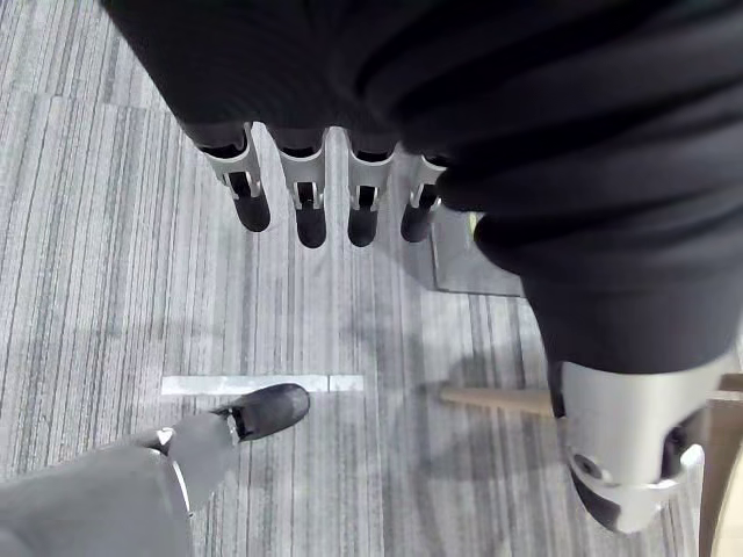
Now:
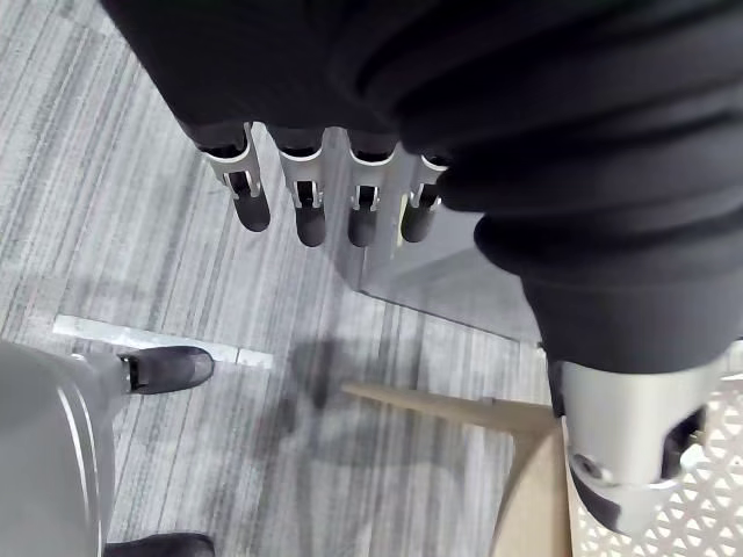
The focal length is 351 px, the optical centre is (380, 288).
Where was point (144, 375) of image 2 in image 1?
[249, 421]
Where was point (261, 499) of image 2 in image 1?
[385, 528]
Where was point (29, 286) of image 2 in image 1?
[134, 355]
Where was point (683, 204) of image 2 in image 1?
on the gripper
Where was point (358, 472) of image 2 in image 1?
[481, 486]
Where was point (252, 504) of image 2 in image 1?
[377, 534]
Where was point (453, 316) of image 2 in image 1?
hidden
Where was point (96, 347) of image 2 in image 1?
[201, 401]
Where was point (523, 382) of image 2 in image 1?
hidden
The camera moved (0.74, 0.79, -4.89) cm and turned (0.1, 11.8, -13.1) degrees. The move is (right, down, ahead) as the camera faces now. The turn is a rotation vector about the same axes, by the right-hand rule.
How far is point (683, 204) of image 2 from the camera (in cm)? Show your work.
In image 1: it moves with the camera, so can't triangulate
Depth by eye ≈ 4.9 cm
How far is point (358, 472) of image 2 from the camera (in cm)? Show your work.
In image 1: (481, 486)
Lens distortion: small
Without the rotation = (481, 486) rotated by (-0.1, -11.8, 13.1) degrees = (361, 491)
Parallax in y = 491 - 472 = 19 px
Pixels from centre = 491 - 288 = 203 px
Depth = (focal length · move down - pixels from centre · move ahead) / parallax = (351 · 0.79 - 203 · (-4.89)) / 19 = (277.29 - (-992.67)) / 19 = 1269.96 / 19 = 66.8 cm
